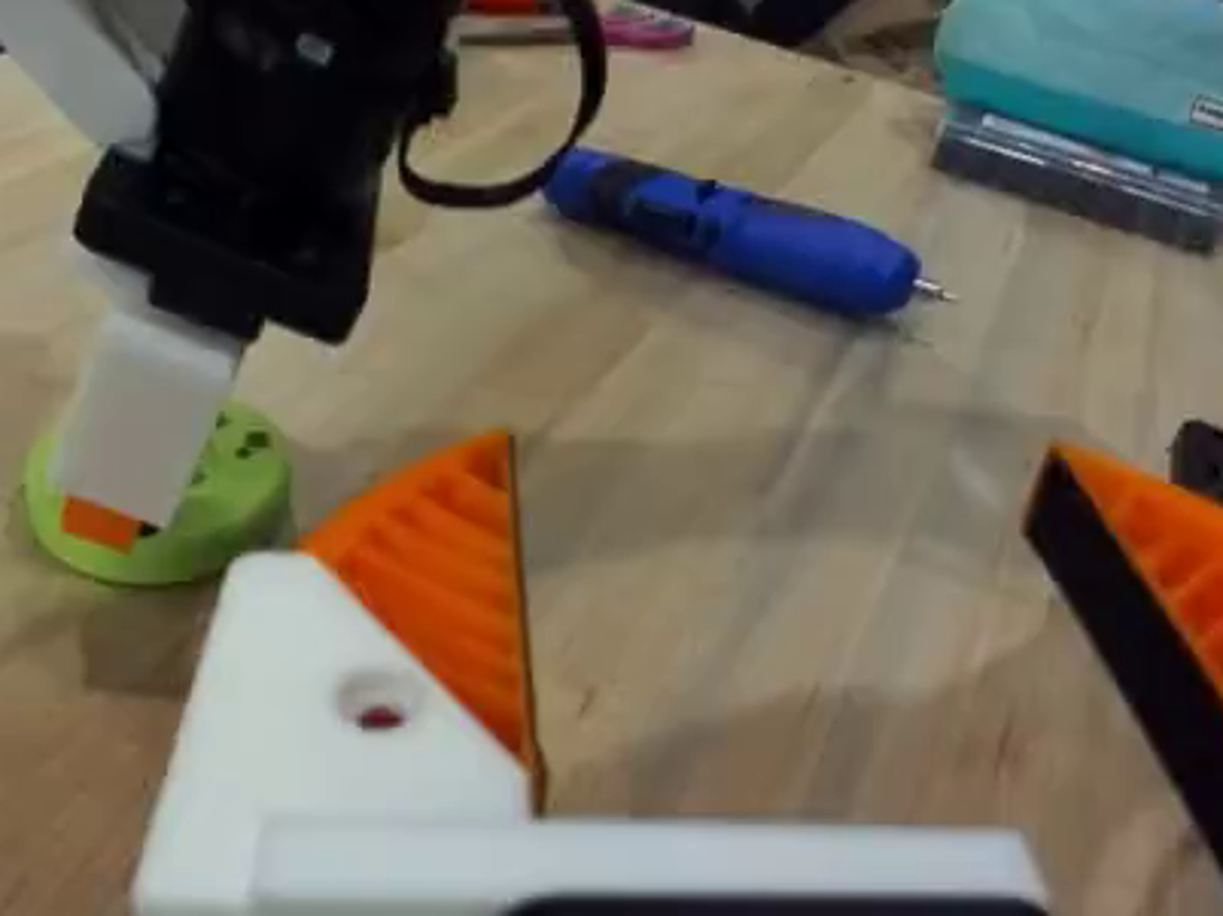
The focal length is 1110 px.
End to end, the screwdriver located at column 792, row 251 spans about 22.8 centimeters.
A grasp on the screwdriver located at column 792, row 251 requires a jaw opening of about 4.2 centimeters.
The screwdriver located at column 792, row 251 appears at a camera distance of 56.4 centimeters.
The range from the camera to the teal pouch located at column 1102, row 56 is 72.8 centimeters.
